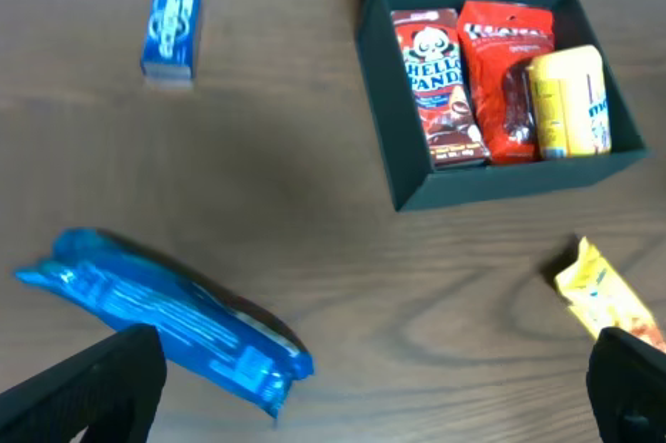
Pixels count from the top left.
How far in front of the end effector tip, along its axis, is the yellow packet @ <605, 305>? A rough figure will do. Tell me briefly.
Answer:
9 inches in the pointing direction.
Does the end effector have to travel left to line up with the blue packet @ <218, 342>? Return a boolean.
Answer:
true
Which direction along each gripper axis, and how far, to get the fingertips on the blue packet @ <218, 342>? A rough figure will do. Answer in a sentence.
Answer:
It's 4 inches left, 5 inches down and 5 inches forward in the gripper's frame.
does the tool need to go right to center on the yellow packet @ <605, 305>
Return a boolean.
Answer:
true
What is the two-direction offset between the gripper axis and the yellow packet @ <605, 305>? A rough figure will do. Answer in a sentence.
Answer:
You'd move 7 inches right and 7 inches down.
